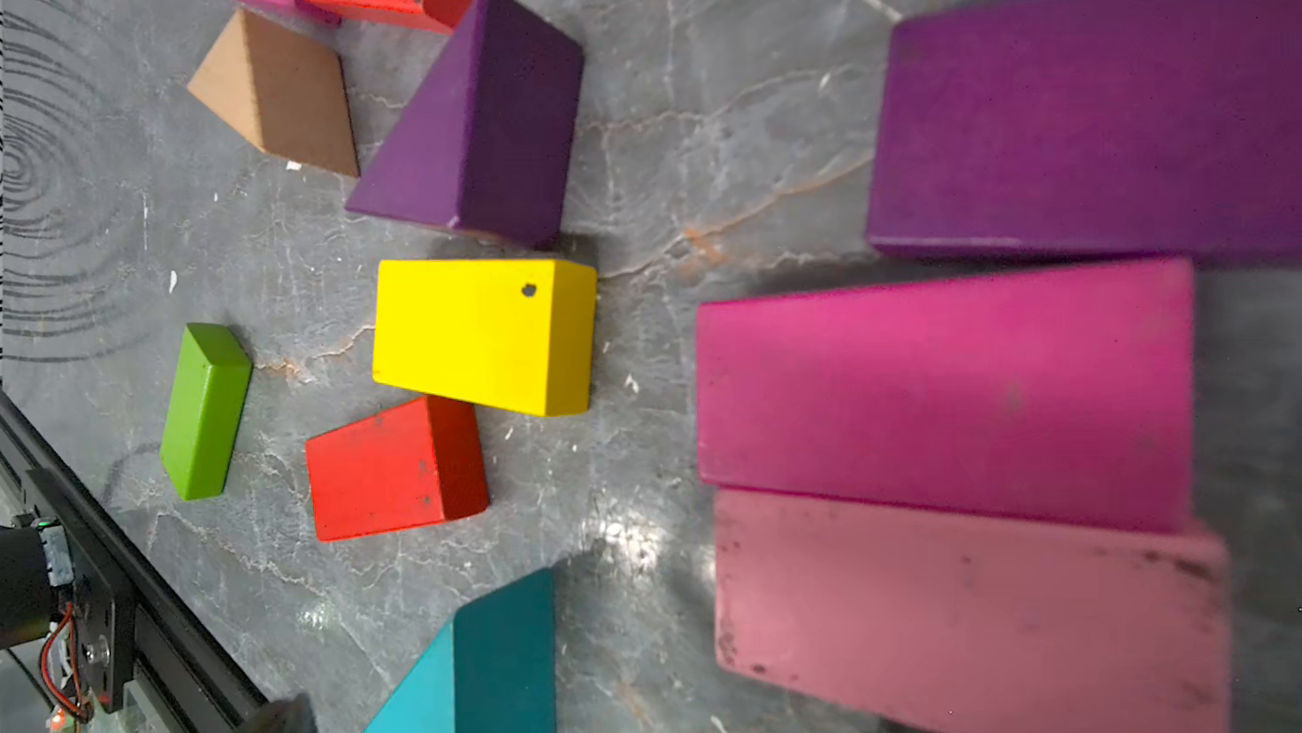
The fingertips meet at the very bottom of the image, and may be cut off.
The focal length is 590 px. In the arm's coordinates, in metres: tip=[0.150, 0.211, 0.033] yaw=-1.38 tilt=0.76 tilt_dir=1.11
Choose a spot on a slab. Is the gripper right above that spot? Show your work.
Slab: at (1221, 110)
Spot straight below the gripper: (692, 657)
Gap right in the picture ~ 0.069 m
Gap up in the picture ~ 0.080 m
Picture right, in the arm's axes = (cos(yaw), sin(yaw)) = (cos(-1.38), sin(-1.38)) = (0.190, -0.982)
Picture up, in the arm's axes = (-sin(yaw), cos(yaw)) = (0.982, 0.190)
Move = gap right * picture right + gap up * picture up = 0.069 * (0.190, -0.982) + 0.080 * (0.982, 0.190) = (0.092, -0.053) m
Goal = tip + move = (0.150, 0.211) + (0.092, -0.053) = (0.242, 0.158) m
Distance to move = sqrt(0.092**2 + (-0.053)**2) = 0.106 m
Lined up (within 0.02 m)? 0.106 >= 0.02, so no
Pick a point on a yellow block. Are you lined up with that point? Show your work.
Yellow block: at (484, 327)
Spot straight below the gripper: (692, 657)
Gap right in the picture ~ -0.043 m
Gap up in the picture ~ 0.062 m
Picture right, in the arm's axes = (cos(yaw), sin(yaw)) = (cos(-1.38), sin(-1.38)) = (0.190, -0.982)
Picture up, in the arm's axes = (-sin(yaw), cos(yaw)) = (0.982, 0.190)
Move = gap right * picture right + gap up * picture up = -0.043 * (0.190, -0.982) + 0.062 * (0.982, 0.190) = (0.053, 0.054) m
Goal = tip + move = (0.150, 0.211) + (0.053, 0.054) = (0.203, 0.265) m
Distance to move = sqrt(0.053**2 + 0.054**2) = 0.076 m
Lined up (within 0.02 m)? 0.076 >= 0.02, so no
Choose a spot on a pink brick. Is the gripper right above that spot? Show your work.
Pink brick: at (1037, 641)
Spot straight below the gripper: (692, 657)
Gap right in the picture ~ 0.056 m
Gap up in the picture ~ 0.024 m
Picture right, in the arm's axes = (cos(yaw), sin(yaw)) = (cos(-1.38), sin(-1.38)) = (0.190, -0.982)
Picture up, in the arm's axes = (-sin(yaw), cos(yaw)) = (0.982, 0.190)
Move = gap right * picture right + gap up * picture up = 0.056 * (0.190, -0.982) + 0.024 * (0.982, 0.190) = (0.034, -0.050) m
Goal = tip + move = (0.150, 0.211) + (0.034, -0.050) = (0.184, 0.161) m
Distance to move = sqrt(0.034**2 + (-0.050)**2) = 0.060 m
Lined up (within 0.02 m)? 0.060 >= 0.02, so no
